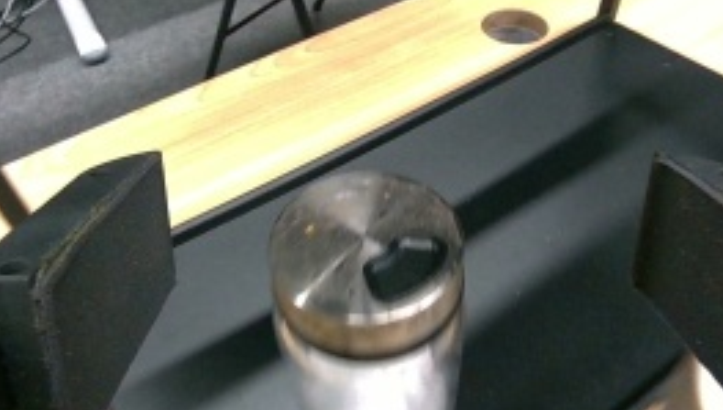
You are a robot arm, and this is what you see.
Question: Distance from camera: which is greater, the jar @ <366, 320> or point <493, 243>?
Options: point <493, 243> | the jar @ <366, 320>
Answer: point <493, 243>

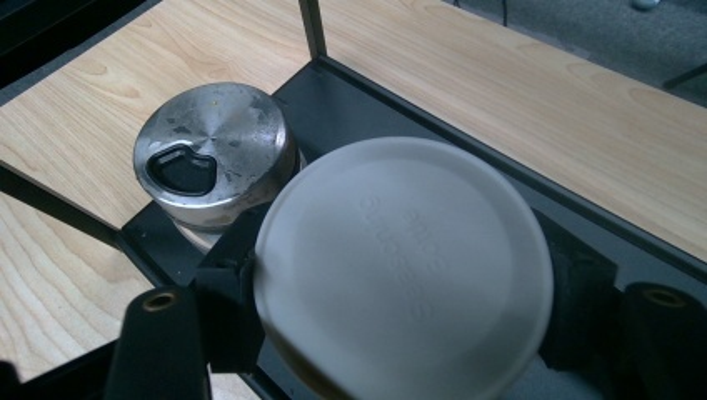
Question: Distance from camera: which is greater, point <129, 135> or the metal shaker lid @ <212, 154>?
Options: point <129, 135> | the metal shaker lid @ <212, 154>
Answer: point <129, 135>

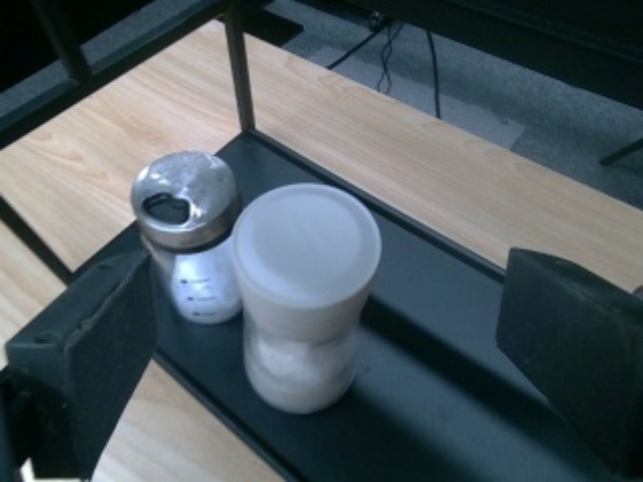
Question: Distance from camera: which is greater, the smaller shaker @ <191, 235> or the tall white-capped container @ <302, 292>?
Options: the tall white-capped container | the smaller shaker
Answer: the smaller shaker

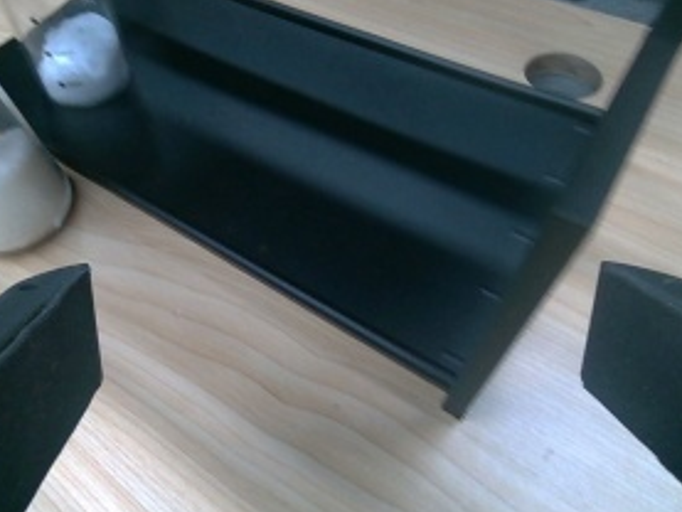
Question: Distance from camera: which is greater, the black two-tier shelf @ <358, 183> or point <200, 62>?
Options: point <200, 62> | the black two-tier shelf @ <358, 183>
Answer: point <200, 62>

